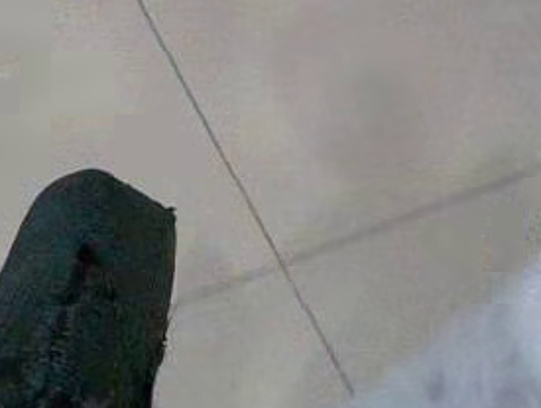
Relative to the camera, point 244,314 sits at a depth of 0.764 meters.
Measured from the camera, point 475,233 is 0.816 meters away.
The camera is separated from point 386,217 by 0.828 meters.
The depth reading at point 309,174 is 0.859 meters.
